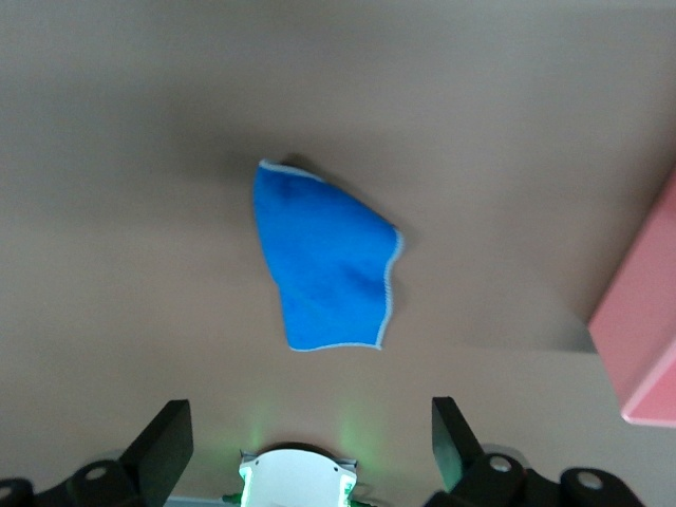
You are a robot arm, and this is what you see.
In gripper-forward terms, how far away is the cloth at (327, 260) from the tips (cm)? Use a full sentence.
The along-axis distance from the fingertips to the cloth at (327, 260) works out to 22.4 centimeters.
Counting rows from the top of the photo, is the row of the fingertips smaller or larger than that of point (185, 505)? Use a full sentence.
The row number is smaller for the fingertips.
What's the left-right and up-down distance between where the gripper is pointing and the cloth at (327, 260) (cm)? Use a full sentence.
Pointing the fingers straight at the cloth at (327, 260) calls for a shift of 0.1 centimeters right and 2.9 centimeters up.
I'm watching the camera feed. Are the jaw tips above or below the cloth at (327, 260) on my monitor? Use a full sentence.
The jaw tips appear below the cloth at (327, 260) in the frame.
